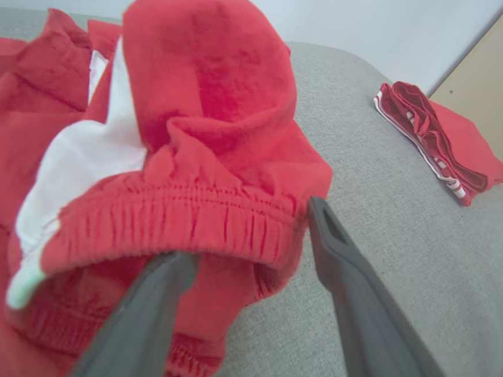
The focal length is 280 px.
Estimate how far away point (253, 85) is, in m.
0.117
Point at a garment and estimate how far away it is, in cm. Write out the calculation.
Position in the image: (453, 148)
Edges: (395, 83), (489, 188)
Span in the image = √((489 - 395)² + (188 - 83)²) = 141 px
Physical span ≈ 16.1 cm
Distance from the camera = focal length × physical span / span in the image = 280 × 16.1 / 141 = 32.0 cm
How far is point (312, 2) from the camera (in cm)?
58.2
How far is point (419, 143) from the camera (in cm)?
33.0
